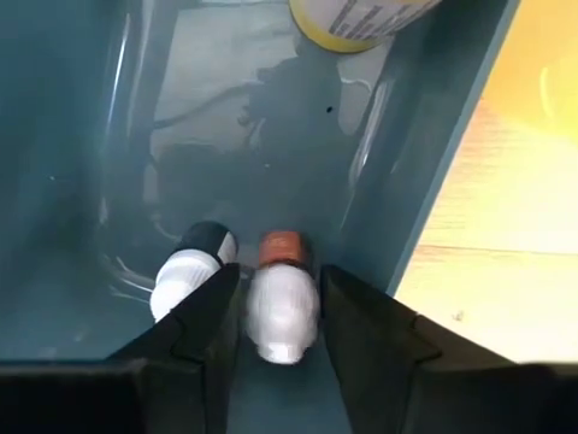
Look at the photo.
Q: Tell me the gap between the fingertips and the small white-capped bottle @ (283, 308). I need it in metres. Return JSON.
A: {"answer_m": 0.018}
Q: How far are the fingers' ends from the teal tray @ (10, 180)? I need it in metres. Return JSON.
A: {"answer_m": 0.076}
